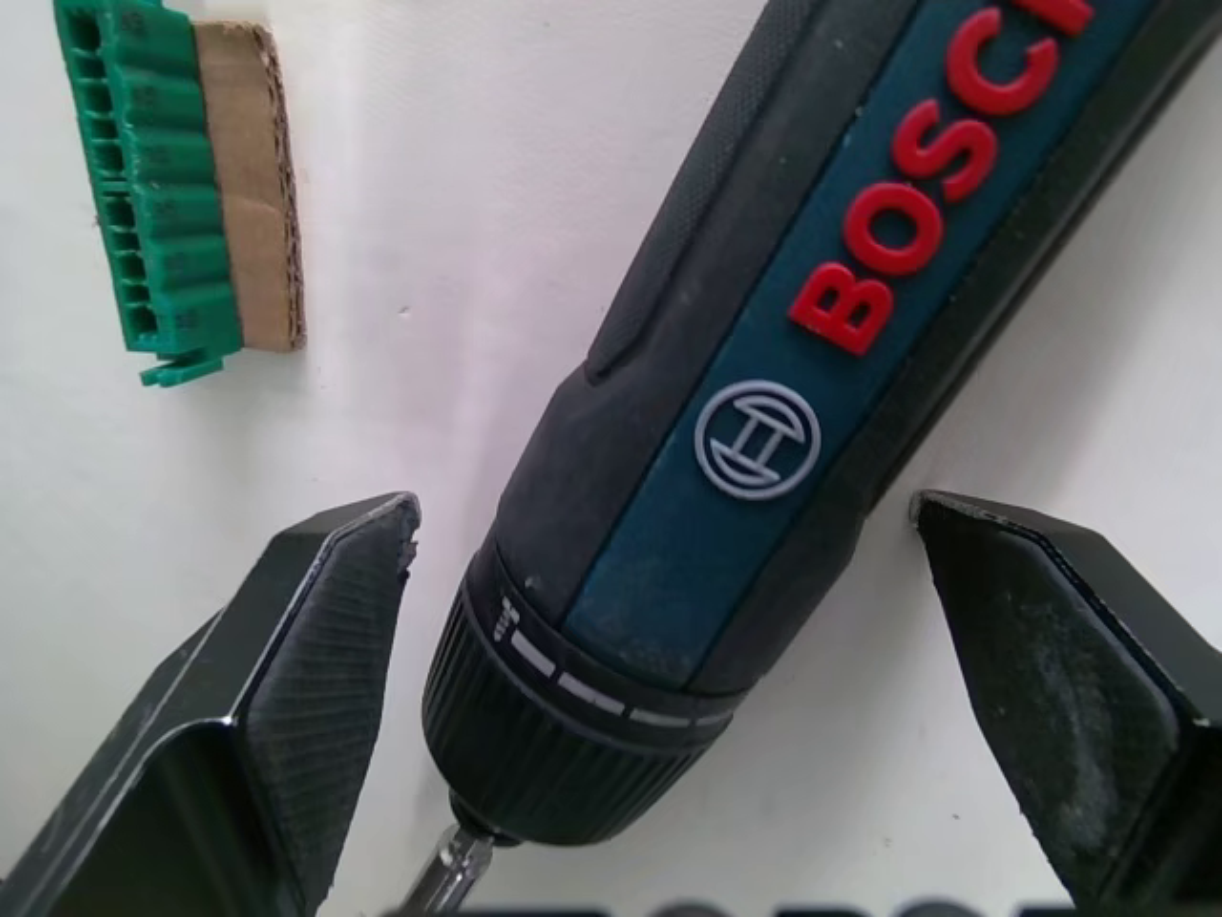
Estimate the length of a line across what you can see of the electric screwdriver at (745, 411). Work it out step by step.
Real span ≈ 3.6 cm
Edges: (606, 314), (875, 502)
Span in the image = √((875 - 606)² + (502 - 314)²) = 328 px
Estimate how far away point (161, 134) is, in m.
0.104
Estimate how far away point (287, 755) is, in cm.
6.4
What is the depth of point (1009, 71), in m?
0.063
